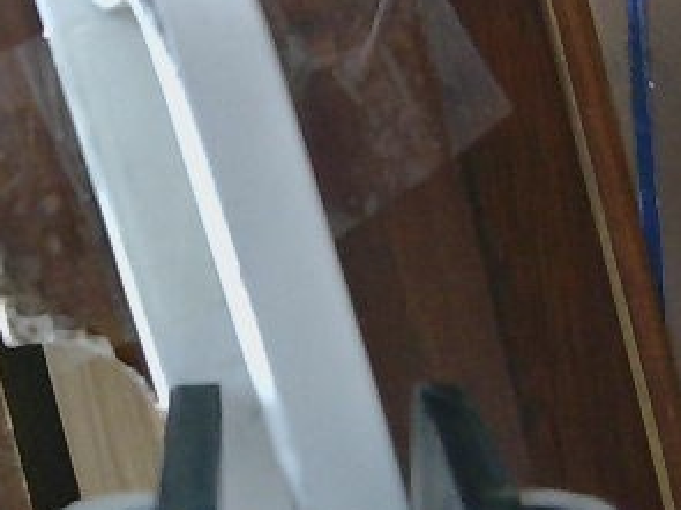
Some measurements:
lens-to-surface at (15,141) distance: 18.3 centimeters.
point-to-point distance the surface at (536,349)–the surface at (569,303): 1.7 centimeters.
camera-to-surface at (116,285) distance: 21.7 centimeters.
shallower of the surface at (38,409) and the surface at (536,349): The surface at (38,409).
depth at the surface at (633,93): 32.3 centimeters.
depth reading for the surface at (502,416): 31.8 centimeters.
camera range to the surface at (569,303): 32.7 centimeters.
